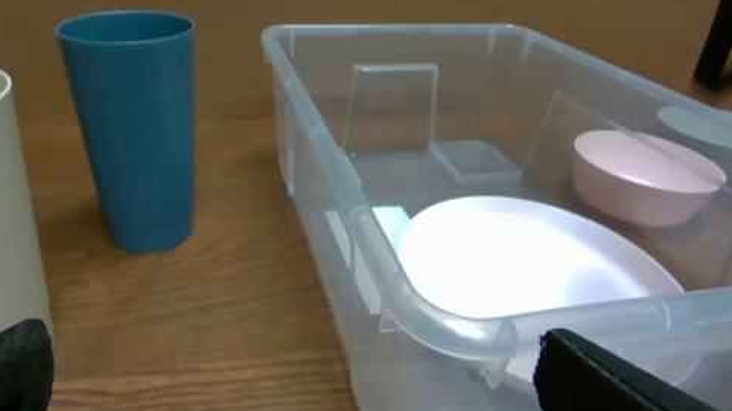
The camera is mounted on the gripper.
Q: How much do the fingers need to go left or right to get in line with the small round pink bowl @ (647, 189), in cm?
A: right: 25.9 centimetres
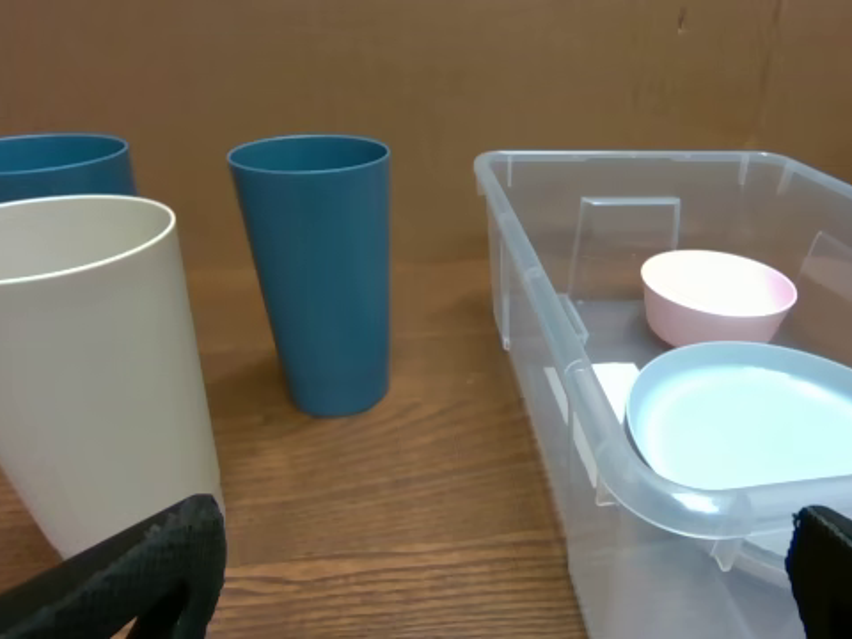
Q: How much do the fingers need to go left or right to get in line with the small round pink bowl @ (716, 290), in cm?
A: right: 16.8 centimetres
